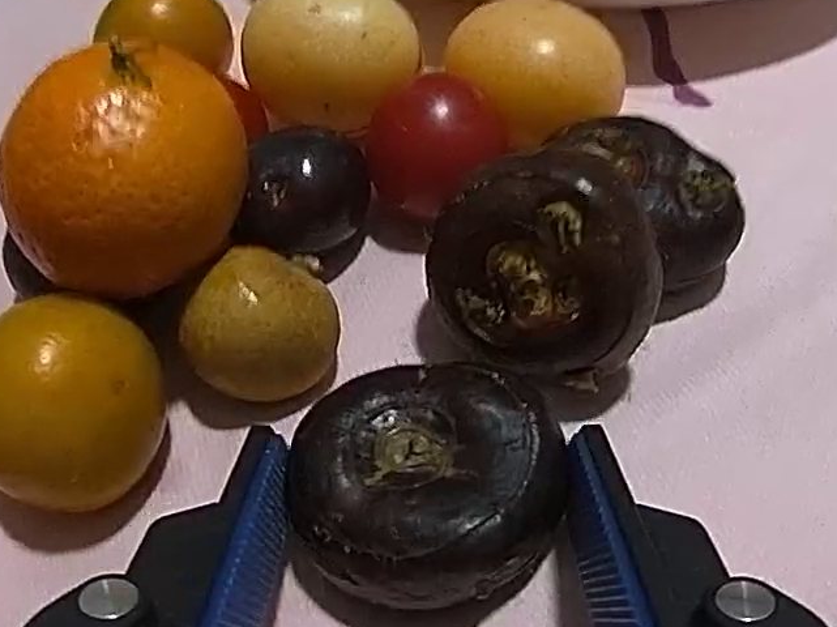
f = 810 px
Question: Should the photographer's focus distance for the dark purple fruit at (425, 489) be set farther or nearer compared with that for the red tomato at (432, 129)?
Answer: nearer

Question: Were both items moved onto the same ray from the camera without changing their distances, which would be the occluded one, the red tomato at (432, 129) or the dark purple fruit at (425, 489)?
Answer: the red tomato

